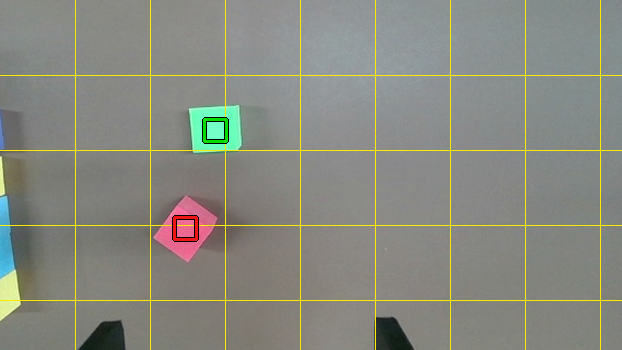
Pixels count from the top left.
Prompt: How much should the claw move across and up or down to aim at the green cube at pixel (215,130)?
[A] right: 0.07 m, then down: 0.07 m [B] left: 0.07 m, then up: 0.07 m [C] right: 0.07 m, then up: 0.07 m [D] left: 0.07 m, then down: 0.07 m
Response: B

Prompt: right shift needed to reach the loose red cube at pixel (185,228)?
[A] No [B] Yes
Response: A

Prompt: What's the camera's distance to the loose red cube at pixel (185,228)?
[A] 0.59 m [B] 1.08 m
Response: A

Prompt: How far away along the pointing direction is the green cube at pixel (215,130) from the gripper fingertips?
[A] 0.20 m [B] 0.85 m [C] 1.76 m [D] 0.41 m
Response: D

